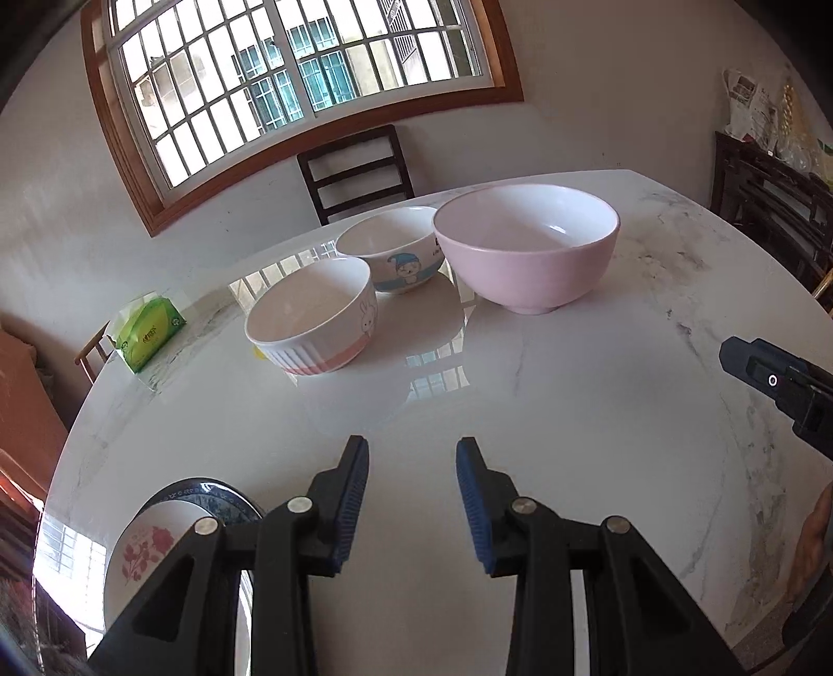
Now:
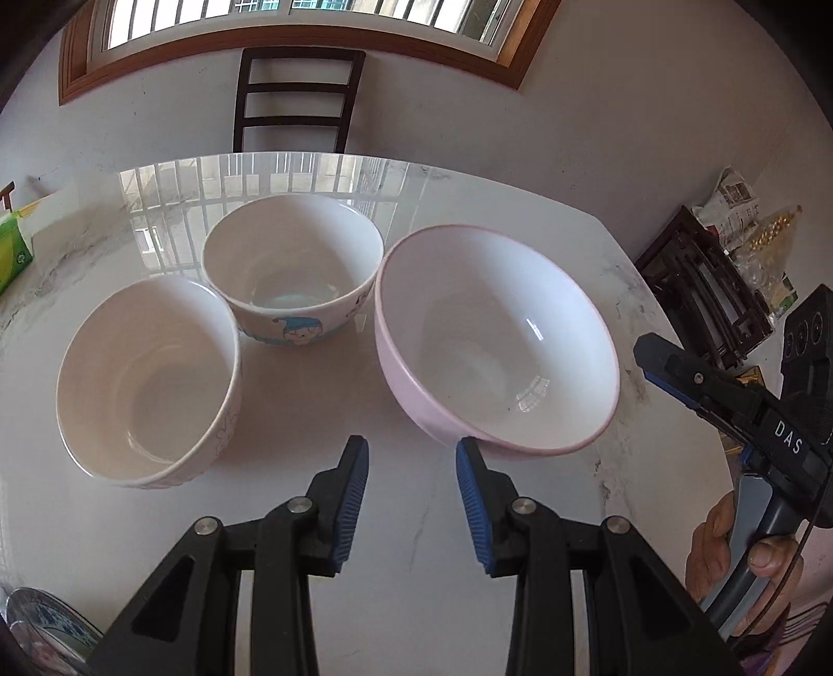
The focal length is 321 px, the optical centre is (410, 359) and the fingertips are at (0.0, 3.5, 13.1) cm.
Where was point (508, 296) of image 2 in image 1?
[529, 216]
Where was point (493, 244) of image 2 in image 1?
[510, 191]
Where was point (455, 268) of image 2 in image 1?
[484, 212]
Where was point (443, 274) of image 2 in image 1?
[478, 217]
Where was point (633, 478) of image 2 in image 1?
[710, 318]
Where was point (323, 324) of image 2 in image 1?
[419, 259]
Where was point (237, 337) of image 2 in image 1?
[369, 272]
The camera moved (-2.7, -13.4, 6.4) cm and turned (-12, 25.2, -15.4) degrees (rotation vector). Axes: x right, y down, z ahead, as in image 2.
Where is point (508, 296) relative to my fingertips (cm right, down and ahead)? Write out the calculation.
Same point in image 1: (529, 216)
Lens distortion: too large to triangulate
Depth by eye: about 21.2 cm
Right of the camera: about 6.8 cm
Down from the camera: about -4.4 cm
From the fingertips = (right, down, depth) - fingertips = (6.8, -4.4, 21.2) - (0.0, 3.5, 13.1) = (6.8, -7.9, 8.1) cm
Would the fingertips close on that exact spot? no
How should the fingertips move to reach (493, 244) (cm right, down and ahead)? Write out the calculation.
Same point in image 1: (510, 191)
Lens distortion: too large to triangulate
Depth by eye: about 19.9 cm
Right of the camera: about 5.5 cm
Down from the camera: about -7.7 cm
From the fingertips = (right, down, depth) - fingertips = (5.5, -7.7, 19.9) - (0.0, 3.5, 13.1) = (5.5, -11.2, 6.8) cm
Would the fingertips close on that exact spot? no
